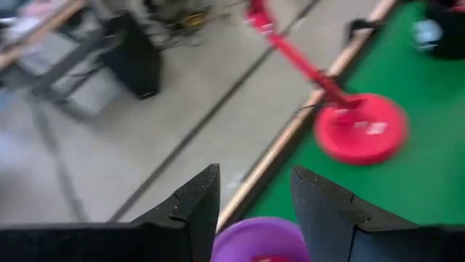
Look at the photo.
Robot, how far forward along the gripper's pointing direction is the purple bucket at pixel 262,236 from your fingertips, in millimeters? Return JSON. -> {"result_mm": 148}
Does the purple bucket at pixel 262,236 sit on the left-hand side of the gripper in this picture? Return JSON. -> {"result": false}
